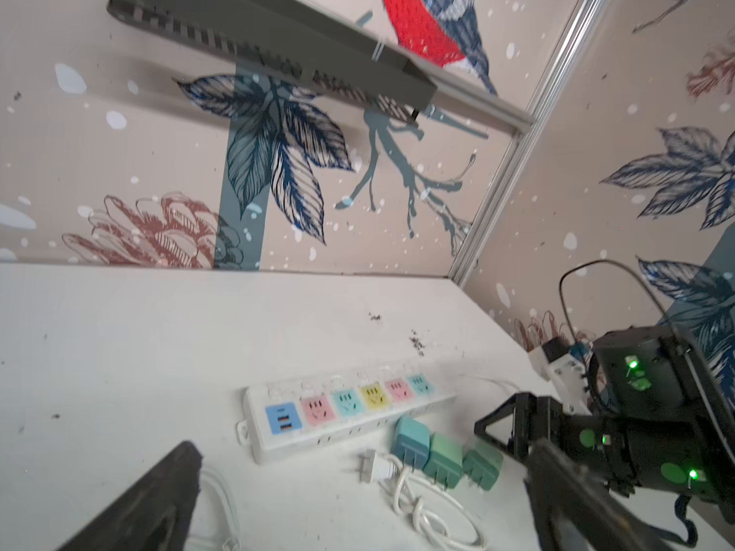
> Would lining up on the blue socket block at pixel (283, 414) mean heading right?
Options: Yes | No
No
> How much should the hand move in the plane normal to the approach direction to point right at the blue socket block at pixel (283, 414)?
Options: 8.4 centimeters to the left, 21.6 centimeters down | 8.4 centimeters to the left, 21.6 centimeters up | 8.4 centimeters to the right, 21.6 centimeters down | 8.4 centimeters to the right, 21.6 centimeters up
8.4 centimeters to the left, 21.6 centimeters down
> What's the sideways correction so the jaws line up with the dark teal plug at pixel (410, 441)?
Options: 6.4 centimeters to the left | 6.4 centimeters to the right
6.4 centimeters to the right
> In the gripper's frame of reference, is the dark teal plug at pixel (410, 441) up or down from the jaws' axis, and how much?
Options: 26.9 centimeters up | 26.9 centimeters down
26.9 centimeters down
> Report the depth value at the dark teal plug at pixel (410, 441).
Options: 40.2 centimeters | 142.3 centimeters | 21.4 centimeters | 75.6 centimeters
40.2 centimeters
